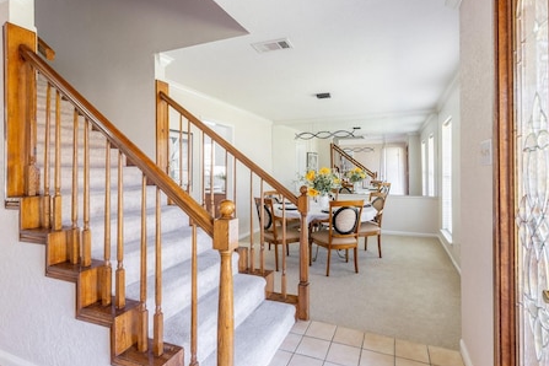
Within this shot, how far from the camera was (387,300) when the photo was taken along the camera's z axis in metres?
2.61

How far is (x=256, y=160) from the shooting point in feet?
19.1

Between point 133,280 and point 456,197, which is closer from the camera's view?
point 133,280

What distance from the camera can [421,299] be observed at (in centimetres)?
260

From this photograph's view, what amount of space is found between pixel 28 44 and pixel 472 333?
324 centimetres

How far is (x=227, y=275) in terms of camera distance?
4.19 ft

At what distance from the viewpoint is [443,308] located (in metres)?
2.38

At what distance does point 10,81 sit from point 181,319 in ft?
5.76

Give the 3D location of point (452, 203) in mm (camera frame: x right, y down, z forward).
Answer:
(2646, 302, 3876)

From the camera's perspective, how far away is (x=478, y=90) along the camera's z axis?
1.38 metres

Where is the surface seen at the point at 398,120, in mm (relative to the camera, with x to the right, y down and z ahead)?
(2530, -1229, 5495)

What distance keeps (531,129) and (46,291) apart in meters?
2.46

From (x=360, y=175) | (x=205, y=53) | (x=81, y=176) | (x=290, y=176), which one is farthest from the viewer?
(x=290, y=176)

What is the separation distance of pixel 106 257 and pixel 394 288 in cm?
260

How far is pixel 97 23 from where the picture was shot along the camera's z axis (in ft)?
11.4

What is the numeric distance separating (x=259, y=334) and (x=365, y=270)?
6.54ft

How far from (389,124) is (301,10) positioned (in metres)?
4.08

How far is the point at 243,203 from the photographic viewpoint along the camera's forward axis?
17.7 ft

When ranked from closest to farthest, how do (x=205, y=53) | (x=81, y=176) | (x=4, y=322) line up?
(x=4, y=322), (x=81, y=176), (x=205, y=53)

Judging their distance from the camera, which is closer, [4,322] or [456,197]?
[4,322]

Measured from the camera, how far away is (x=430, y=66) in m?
3.15

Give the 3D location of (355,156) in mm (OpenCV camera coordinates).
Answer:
(1866, -573, 6219)
